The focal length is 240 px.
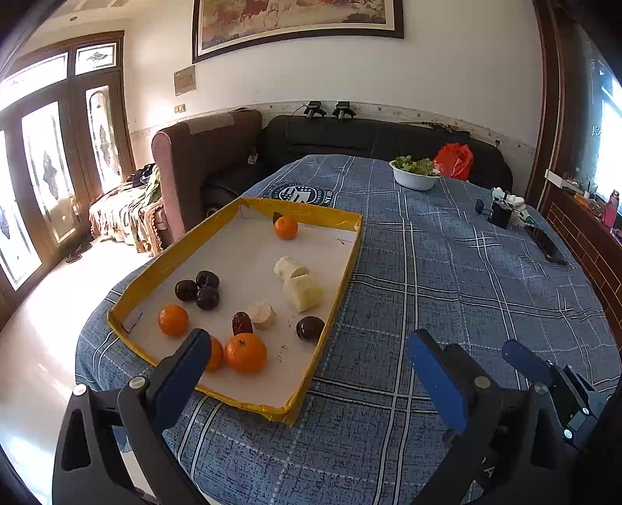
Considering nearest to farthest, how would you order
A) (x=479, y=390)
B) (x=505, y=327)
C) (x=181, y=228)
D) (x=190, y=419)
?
(x=479, y=390)
(x=190, y=419)
(x=505, y=327)
(x=181, y=228)

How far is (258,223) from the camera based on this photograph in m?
0.41

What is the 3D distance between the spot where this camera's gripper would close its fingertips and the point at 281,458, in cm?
11.5

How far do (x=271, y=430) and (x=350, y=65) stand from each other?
6.568ft

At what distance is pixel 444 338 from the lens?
0.23 metres

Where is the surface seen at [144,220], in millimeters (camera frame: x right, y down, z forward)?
(-1178, -291, 1392)

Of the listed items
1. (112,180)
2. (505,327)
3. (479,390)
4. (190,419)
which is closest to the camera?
(479,390)

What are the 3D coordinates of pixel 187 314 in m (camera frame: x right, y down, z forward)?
(-0.143, 0.062, 0.249)

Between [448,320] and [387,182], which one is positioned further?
[387,182]

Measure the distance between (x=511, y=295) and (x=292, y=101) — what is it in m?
1.95

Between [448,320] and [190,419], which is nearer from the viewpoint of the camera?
[190,419]

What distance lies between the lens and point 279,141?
5.185 feet

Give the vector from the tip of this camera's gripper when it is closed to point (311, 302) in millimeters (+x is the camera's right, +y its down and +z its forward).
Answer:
(1, 8, 121)

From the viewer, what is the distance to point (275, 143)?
1595mm

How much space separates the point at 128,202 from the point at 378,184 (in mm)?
1948

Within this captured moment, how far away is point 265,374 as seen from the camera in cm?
20.1

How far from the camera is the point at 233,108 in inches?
69.77

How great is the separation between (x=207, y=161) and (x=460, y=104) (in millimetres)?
1840

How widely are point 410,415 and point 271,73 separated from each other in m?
2.19

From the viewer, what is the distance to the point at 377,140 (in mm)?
1405

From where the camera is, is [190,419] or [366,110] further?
[366,110]

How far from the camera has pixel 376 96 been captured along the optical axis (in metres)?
1.42

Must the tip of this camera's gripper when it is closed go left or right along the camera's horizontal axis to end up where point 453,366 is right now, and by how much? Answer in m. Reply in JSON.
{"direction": "right", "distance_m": 0.055}

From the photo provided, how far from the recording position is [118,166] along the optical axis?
2.18 metres

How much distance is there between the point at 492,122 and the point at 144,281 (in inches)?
84.08

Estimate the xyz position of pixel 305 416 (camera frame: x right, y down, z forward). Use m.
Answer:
(-0.004, 0.130, 0.170)

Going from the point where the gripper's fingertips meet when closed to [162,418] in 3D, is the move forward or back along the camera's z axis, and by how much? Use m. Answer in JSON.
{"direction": "back", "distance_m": 0.075}
